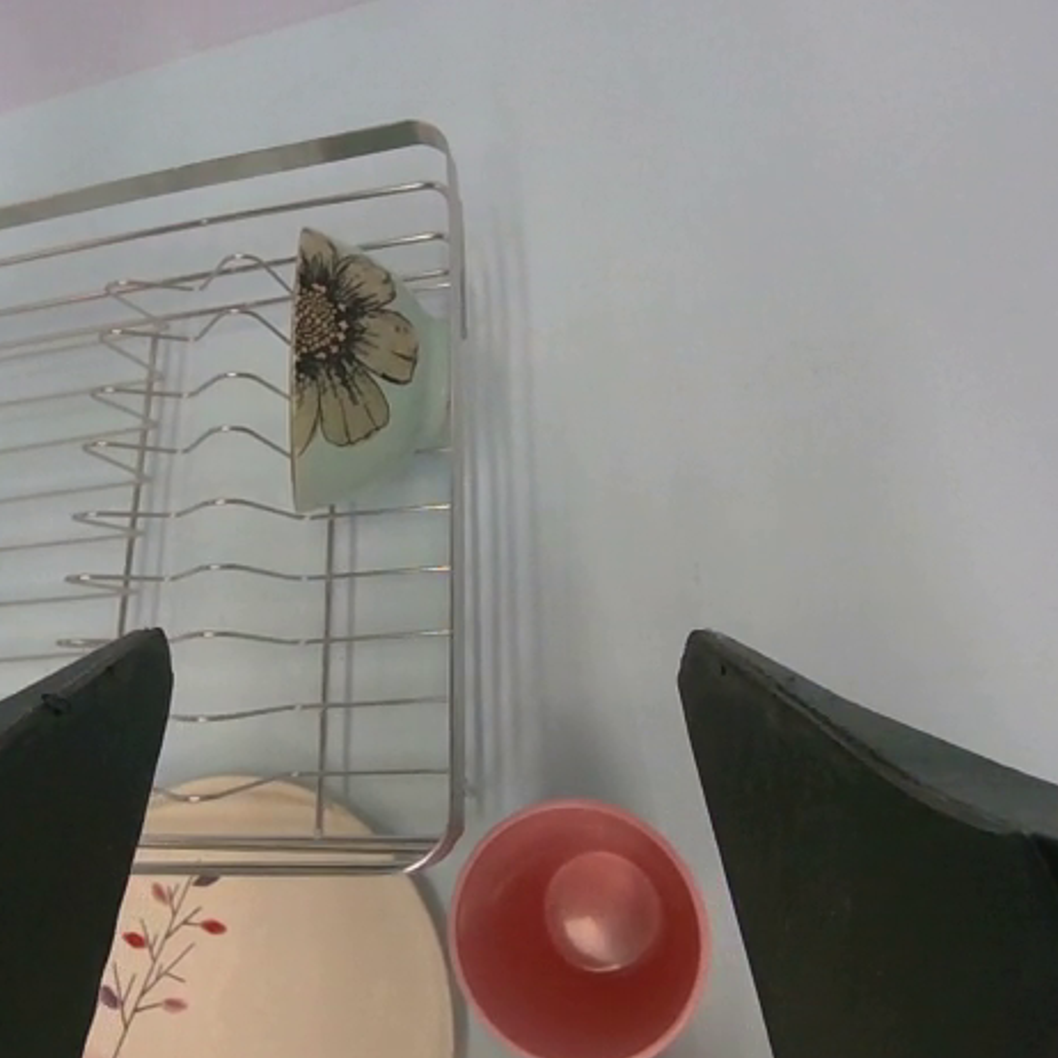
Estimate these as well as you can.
The distance between the lens and the pink cup at (580,926) is 35.4 centimetres.
In this image, the depth of the painted flower at (356,342) is roughly 33.6 centimetres.
The overall length of the painted flower at (356,342) works out to 7.5 centimetres.
